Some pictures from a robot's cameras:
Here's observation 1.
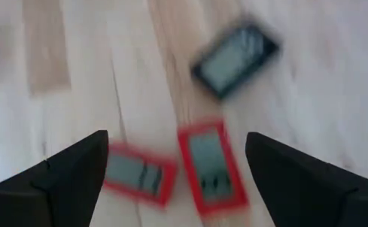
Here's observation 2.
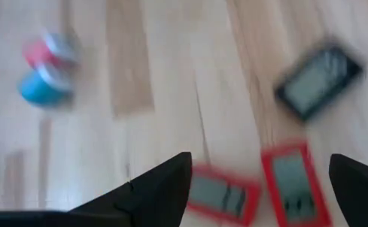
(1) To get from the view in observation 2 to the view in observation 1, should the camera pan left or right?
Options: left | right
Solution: right
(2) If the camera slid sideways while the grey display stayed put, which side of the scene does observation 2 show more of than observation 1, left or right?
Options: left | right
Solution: left
